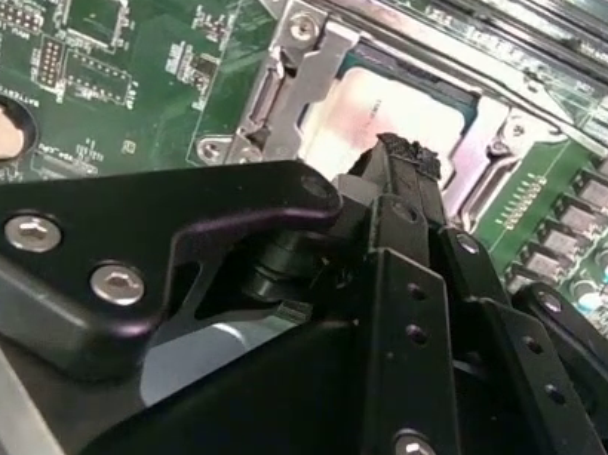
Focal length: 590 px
> Judge whether point <227, 123> lies more than 100mm away from the camera. Return a boolean.
True
> How far from the green board located at <110, 17> is point <252, 46> in millimeters? Reply in plain English.
My estimate is 42mm.
> At what distance from the camera does the chip located at <390, 119> appear in millimeters? Reply in plain English.
171mm, roughly.
> How much distance separates the camera from the green board located at <110, 17> in millimeters? Reply in plain English.
It's 175mm away.
> the depth at the metal cover located at <309, 52> in millimeters? Reply in plain English.
Its depth is about 166mm.
> Guess how far point <570, 77> is from the lens. In millimeters, please. Reply in plain English.
It's 163mm away.
> Compute the depth of point <252, 46> in camera coordinates. In millimeters, please. Reply in plain English.
173mm, roughly.
